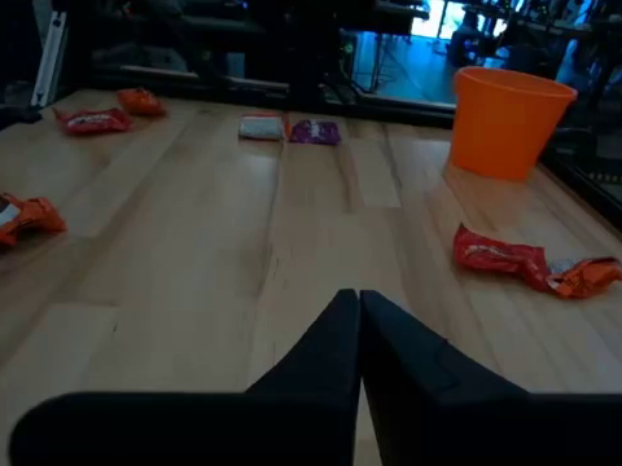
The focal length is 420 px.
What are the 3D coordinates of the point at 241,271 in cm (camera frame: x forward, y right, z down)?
(33.0, -5.4, 3.0)

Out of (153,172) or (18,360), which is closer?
(18,360)

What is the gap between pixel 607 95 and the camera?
3918 millimetres

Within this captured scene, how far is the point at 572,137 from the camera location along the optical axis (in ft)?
2.064

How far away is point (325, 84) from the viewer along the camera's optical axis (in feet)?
2.264

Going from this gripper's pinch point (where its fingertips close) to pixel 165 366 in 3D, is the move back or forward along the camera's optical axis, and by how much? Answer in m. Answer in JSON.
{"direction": "forward", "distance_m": 0.138}

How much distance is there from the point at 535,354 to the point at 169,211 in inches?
12.72

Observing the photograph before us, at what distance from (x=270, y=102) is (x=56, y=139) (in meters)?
0.321

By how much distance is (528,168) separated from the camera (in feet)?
1.819

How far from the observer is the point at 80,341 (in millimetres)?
256

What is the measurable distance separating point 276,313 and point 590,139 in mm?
596

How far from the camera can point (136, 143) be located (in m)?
0.518

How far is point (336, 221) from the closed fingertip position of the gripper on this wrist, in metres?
0.302

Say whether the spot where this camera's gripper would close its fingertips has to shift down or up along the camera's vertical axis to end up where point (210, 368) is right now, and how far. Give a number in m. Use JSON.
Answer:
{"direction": "down", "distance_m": 0.061}

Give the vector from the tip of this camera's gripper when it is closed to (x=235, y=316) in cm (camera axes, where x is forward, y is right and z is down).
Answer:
(17.9, -6.5, 3.8)

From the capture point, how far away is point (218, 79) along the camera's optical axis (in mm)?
678

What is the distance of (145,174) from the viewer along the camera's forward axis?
0.450 m

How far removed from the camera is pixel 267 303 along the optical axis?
0.301 metres

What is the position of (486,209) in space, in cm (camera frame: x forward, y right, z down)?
(46.8, 19.7, -2.7)

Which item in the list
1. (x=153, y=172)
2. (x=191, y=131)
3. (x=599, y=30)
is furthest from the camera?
(x=599, y=30)

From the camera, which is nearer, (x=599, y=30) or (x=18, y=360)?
(x=18, y=360)

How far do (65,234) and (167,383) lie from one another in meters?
0.180

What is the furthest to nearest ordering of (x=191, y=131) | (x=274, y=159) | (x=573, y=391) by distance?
1. (x=191, y=131)
2. (x=274, y=159)
3. (x=573, y=391)

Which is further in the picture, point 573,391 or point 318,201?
point 318,201

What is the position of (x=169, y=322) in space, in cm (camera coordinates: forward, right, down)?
(27.6, -9.3, 5.9)

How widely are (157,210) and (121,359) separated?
0.574 ft

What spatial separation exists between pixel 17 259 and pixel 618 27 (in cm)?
487.7
